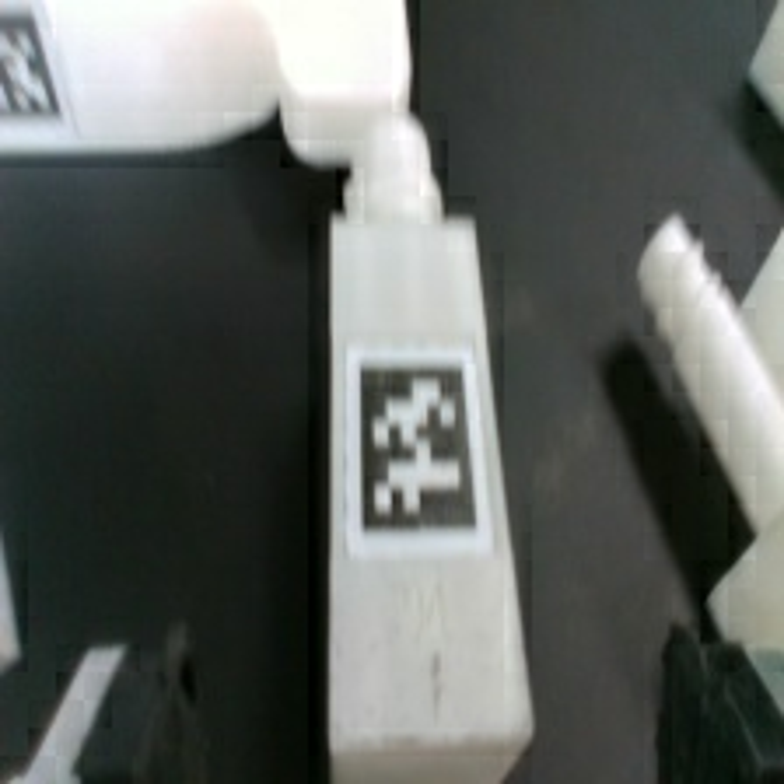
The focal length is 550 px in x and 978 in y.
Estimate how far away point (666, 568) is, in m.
0.127
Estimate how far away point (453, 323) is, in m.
0.106
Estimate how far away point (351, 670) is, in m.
0.083
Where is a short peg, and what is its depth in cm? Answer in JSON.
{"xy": [397, 159], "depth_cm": 12.8}
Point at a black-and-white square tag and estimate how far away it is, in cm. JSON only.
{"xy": [421, 456], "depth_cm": 9.6}
